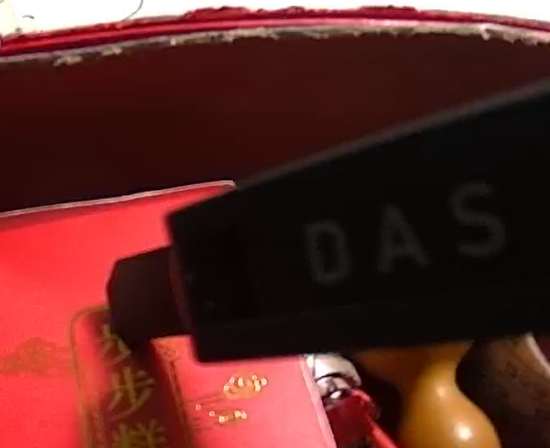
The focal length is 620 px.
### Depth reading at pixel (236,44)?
17.0 centimetres from the camera.

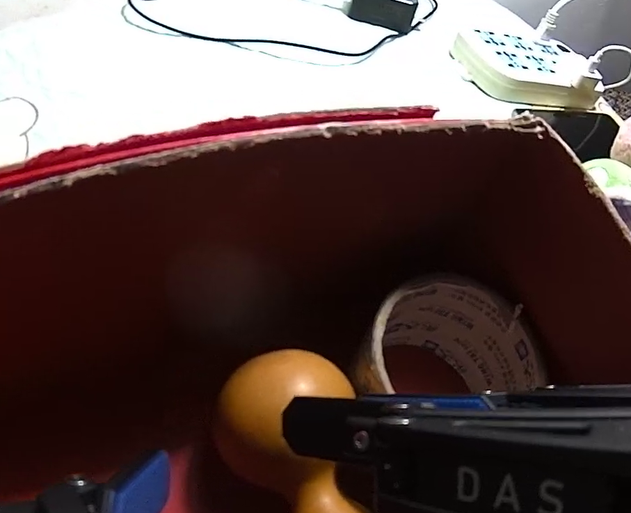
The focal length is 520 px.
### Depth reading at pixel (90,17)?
41.1 centimetres from the camera.

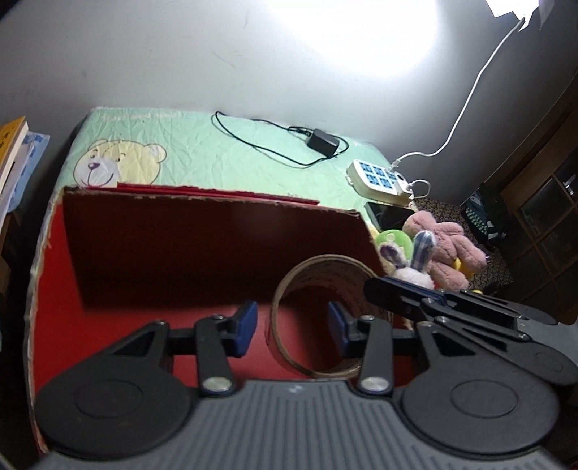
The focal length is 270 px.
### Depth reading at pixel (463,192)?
111.5 centimetres from the camera.

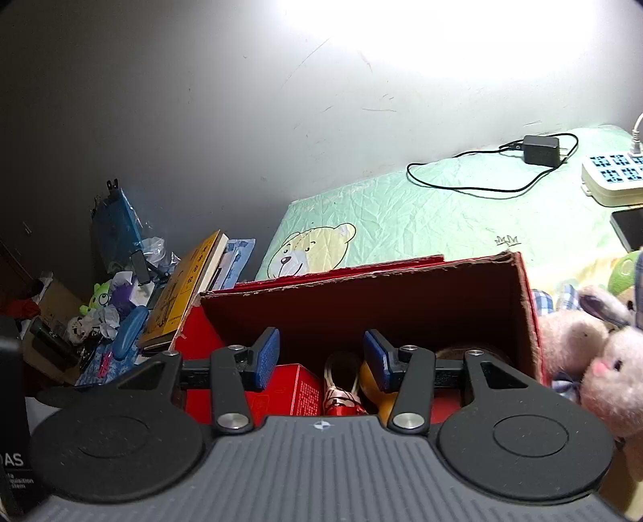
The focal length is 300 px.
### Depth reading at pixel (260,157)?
54.9 centimetres from the camera.

